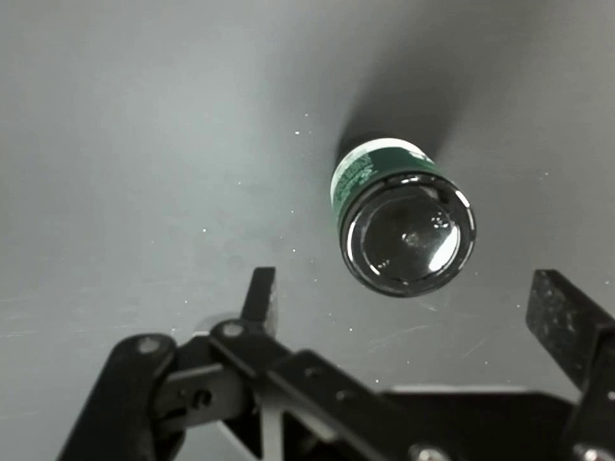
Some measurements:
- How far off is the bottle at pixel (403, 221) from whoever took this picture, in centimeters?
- 20.8 cm.
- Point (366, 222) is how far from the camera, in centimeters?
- 20.7 cm.
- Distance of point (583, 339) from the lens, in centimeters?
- 12.6 cm.
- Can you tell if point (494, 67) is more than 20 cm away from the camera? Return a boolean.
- True
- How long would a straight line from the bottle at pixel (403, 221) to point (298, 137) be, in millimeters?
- 129 mm.
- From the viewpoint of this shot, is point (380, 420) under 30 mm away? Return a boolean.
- False
